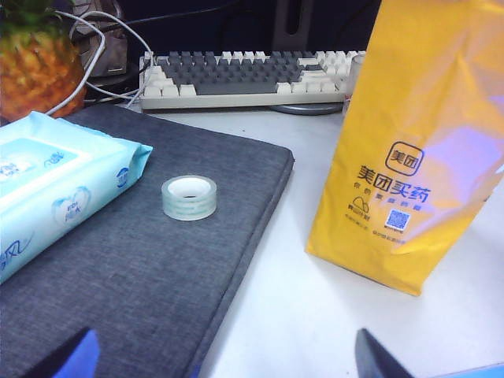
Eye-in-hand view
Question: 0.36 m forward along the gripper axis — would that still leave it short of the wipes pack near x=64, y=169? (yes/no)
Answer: No

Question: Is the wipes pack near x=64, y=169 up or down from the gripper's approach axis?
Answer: Down

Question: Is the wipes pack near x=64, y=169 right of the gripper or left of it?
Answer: left

